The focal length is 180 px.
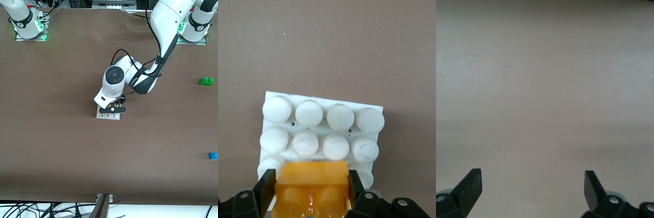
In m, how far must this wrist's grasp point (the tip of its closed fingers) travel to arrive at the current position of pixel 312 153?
0.026

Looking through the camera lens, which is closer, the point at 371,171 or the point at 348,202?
the point at 348,202

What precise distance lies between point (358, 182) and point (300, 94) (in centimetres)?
10.7

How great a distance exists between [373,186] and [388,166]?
1.24 inches

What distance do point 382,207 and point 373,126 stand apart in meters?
0.088

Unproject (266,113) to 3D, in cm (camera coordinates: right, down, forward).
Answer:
(-6.0, 0.4, 17.4)

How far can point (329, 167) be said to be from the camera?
166 millimetres

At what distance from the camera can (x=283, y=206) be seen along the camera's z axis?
0.415 feet

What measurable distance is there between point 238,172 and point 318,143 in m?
0.101

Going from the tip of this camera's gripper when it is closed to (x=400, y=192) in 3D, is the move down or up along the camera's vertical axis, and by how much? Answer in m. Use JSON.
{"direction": "down", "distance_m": 0.040}

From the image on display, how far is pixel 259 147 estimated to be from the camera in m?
0.198

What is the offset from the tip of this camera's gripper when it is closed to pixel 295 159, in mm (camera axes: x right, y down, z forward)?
(-22, -8, 31)

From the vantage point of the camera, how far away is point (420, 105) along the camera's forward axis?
0.205 meters

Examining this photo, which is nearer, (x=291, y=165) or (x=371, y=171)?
(x=291, y=165)

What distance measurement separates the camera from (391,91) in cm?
20.0

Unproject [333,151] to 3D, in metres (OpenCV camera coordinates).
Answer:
(0.007, 0.045, 0.185)

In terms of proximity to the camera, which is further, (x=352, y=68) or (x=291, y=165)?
(x=352, y=68)

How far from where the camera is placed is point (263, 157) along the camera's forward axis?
0.633ft

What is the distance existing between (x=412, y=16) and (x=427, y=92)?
3.32 inches

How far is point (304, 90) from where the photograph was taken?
19.2 centimetres

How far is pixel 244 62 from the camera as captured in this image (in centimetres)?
18.3

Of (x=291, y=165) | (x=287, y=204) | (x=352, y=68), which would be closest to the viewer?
(x=287, y=204)

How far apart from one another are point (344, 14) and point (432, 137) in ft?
0.567

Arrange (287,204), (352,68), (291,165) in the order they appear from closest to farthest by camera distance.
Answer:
(287,204) < (291,165) < (352,68)

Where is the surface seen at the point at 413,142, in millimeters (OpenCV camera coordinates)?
(104, 40, 211)

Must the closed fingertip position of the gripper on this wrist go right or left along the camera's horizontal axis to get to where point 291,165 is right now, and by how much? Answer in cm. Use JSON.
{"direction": "left", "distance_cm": 2.0}

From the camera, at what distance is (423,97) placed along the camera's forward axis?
0.669ft
